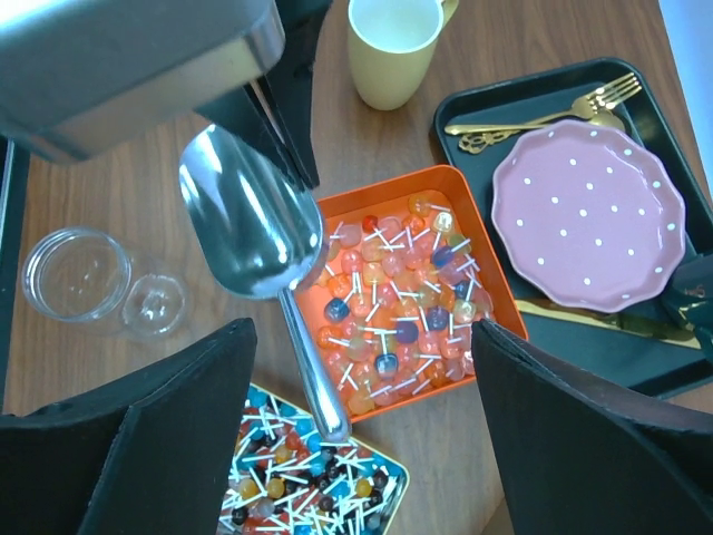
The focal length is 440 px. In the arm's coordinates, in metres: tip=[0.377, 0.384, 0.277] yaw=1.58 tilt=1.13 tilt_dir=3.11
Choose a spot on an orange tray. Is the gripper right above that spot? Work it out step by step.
Orange tray: at (382, 200)
Where the gripper would land: (340, 364)
Offset right in the picture ≈ 0.038 m
Offset up in the picture ≈ 0.157 m
Picture right, in the arm's axes = (cos(yaw), sin(yaw)) = (cos(1.58), sin(1.58)) = (-0.009, 1.000)
Picture up, in the arm's axes = (-sin(yaw), cos(yaw)) = (-1.000, -0.009)
Move = offset right × picture right + offset up × picture up = 0.038 × (-0.009, 1.000) + 0.157 × (-1.000, -0.009) = (-0.157, 0.037) m
New position = tip + move = (0.377, 0.384) + (-0.157, 0.037) = (0.220, 0.421) m
Length of the move = √((-0.157)² + 0.037²) = 0.161 m
Lined up (within 0.02 m)? 0.161 ≥ 0.02, so no
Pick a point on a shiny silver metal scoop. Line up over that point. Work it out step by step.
Shiny silver metal scoop: at (259, 223)
Where the gripper would land: (340, 364)
Offset right in the picture ≈ -0.045 m
Offset up in the picture ≈ 0.056 m
Picture right, in the arm's axes = (cos(yaw), sin(yaw)) = (cos(1.58), sin(1.58)) = (-0.009, 1.000)
Picture up, in the arm's axes = (-sin(yaw), cos(yaw)) = (-1.000, -0.009)
Move = offset right × picture right + offset up × picture up = -0.045 × (-0.009, 1.000) + 0.056 × (-1.000, -0.009) = (-0.056, -0.046) m
New position = tip + move = (0.377, 0.384) + (-0.056, -0.046) = (0.321, 0.338) m
Length of the move = √((-0.056)² + (-0.046)²) = 0.072 m
Already lined up (within 0.02 m)? 0.072 ≥ 0.02, so no
